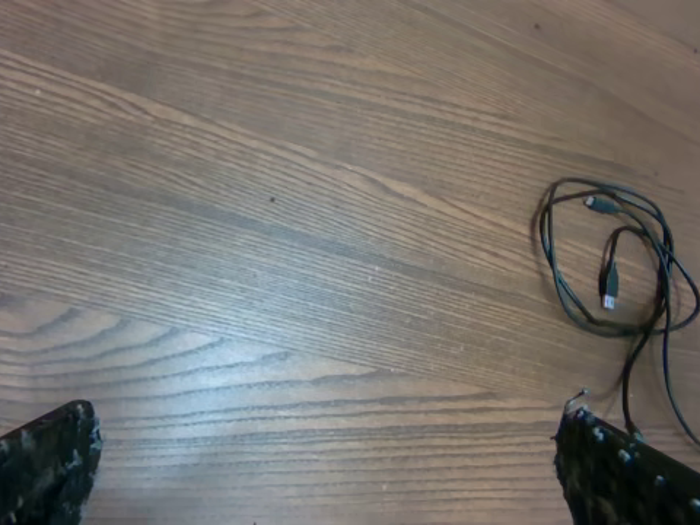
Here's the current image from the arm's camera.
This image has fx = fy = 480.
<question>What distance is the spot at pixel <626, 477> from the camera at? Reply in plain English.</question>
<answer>Maybe 0.076 meters.</answer>
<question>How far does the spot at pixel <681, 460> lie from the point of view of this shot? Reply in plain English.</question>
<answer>Its depth is about 0.463 meters.</answer>
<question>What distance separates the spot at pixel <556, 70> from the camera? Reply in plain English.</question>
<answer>About 0.549 meters from the camera.</answer>
